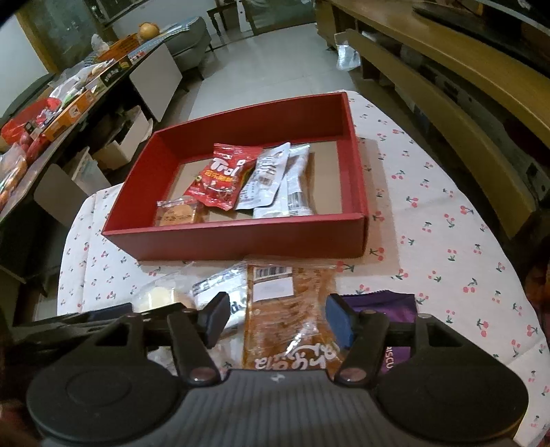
- For this image, is the camera closer to the spot at x=396, y=212 or not, when compared with the purple biscuit pack?
- no
- For this image, is the camera closer to the red box located at x=241, y=237 or not, when compared with the spot at x=277, y=64?
- yes
- At which pixel can you see the red gummy bag, and how far away, in m?
- x=223, y=175, 0.312 meters
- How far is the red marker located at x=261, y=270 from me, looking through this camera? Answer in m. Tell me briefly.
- This photo doesn't show any red marker.
- Which is further into the scene, the spot at x=224, y=218 or the orange snack pack located at x=289, y=309? Answer in a sentence.
- Checking the spot at x=224, y=218 against the orange snack pack located at x=289, y=309, the farther from the camera turns out to be the spot at x=224, y=218.
